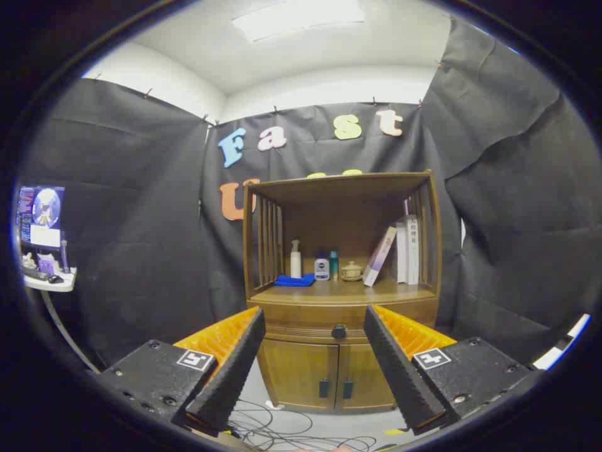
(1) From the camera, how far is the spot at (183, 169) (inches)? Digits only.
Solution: 46.1
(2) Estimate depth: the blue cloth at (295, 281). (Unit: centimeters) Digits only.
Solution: 73.2
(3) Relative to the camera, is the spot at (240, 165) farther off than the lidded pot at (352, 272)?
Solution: yes
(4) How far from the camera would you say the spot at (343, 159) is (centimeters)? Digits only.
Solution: 127.9
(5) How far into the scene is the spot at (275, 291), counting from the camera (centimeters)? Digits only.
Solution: 64.6
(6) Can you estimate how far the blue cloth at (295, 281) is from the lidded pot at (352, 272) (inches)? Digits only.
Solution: 9.0
